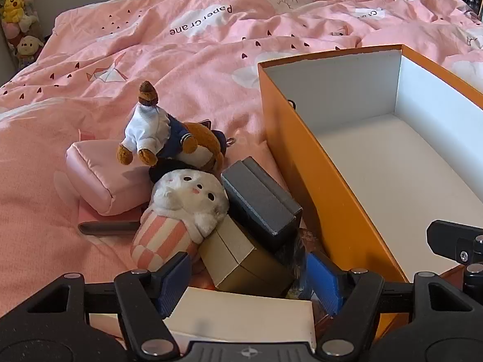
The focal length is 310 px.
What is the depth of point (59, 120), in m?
0.36
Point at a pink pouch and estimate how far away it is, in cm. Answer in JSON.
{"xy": [100, 174], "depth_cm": 26.8}
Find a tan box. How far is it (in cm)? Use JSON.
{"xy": [243, 260], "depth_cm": 22.5}
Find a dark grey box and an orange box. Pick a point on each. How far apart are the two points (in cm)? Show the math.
Dark grey box: at (260, 202), depth ≈ 25.8 cm
Orange box: at (313, 174), depth ≈ 24.2 cm
Difference across the image ≈ 4.8 cm
Depth difference = 25.8 - 24.2 = 1.6 cm
Total distance = sqrt(difference across the image^2 + depth difference^2) = sqrt(4.8^2 + 1.6^2) = 5.1 cm
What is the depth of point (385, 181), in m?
0.35
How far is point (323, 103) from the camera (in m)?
0.40
